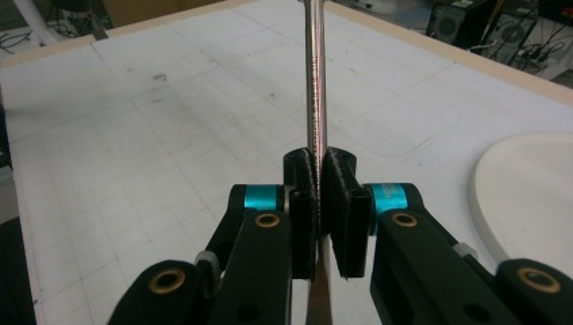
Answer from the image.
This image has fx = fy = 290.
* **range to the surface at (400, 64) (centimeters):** 40.0
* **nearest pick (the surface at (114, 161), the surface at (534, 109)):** surface at (114, 161)
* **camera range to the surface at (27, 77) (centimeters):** 39.4
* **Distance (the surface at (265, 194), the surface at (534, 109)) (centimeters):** 37.5
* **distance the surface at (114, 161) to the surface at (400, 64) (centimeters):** 36.7
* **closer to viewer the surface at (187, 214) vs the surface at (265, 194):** surface at (265, 194)
